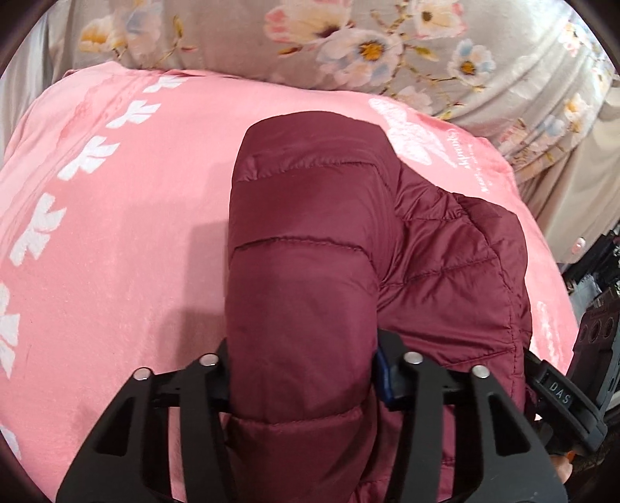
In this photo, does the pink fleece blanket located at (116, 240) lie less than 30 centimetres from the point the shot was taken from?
yes
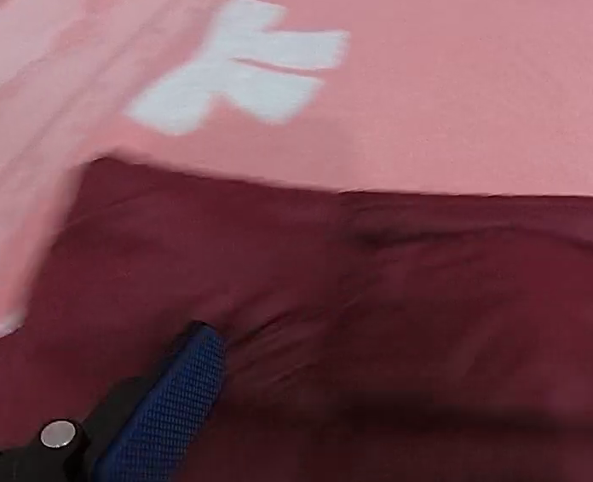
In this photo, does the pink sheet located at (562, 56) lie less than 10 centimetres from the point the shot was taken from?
no
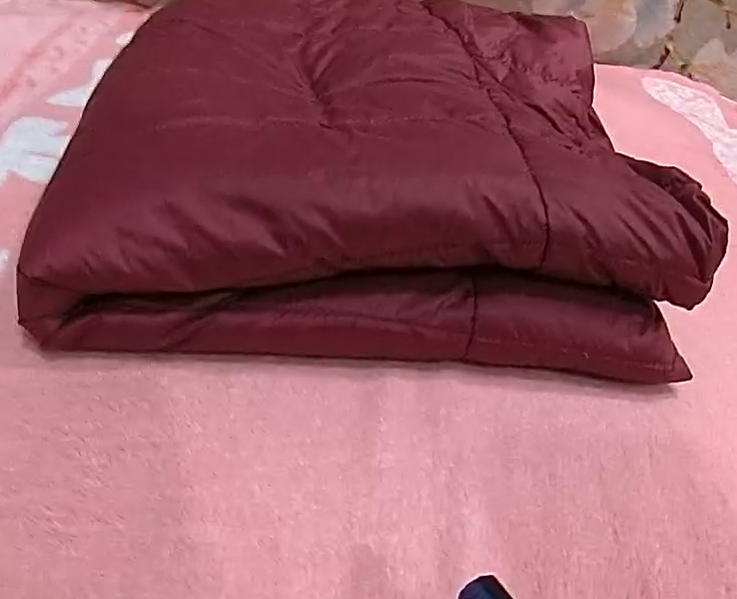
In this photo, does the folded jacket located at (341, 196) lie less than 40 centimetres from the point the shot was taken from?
yes
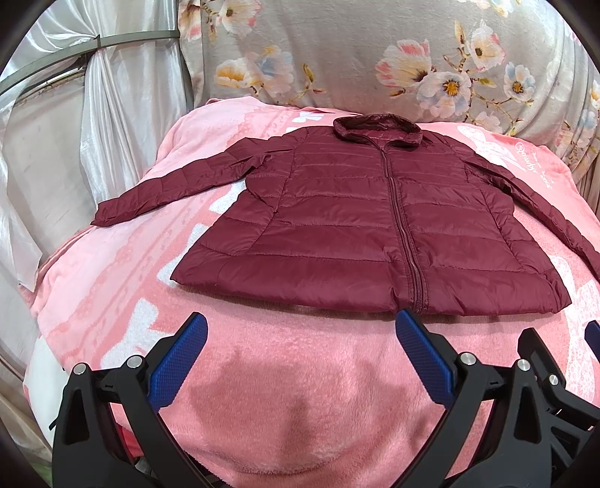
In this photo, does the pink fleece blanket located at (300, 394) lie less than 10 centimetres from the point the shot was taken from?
no
